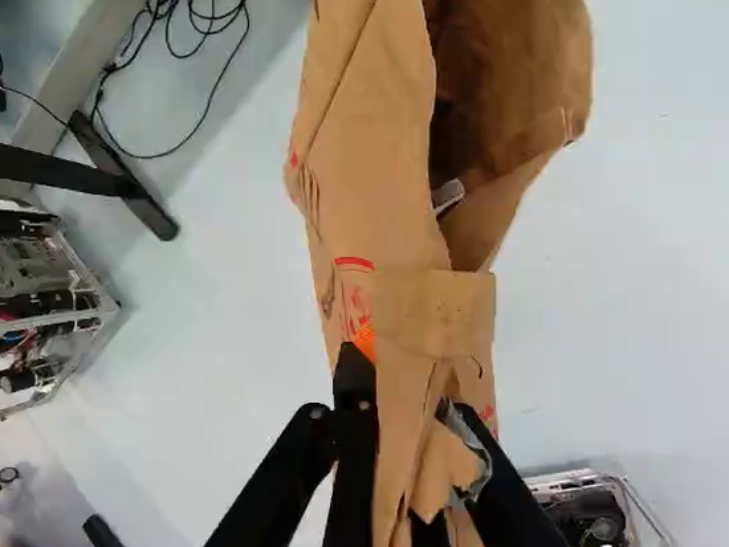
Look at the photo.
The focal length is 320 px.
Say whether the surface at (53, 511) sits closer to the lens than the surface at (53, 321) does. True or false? false
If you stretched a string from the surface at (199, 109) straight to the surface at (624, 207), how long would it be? Just about 126.4cm.
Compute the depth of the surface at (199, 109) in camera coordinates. Approximately 105.2cm.
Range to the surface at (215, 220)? It's 104.8cm away.
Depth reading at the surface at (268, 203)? It's 99.6cm away.
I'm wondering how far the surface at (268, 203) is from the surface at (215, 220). Looks like 19.5cm.
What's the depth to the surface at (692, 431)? Its depth is about 71.4cm.
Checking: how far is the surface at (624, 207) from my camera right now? The depth is 73.8cm.
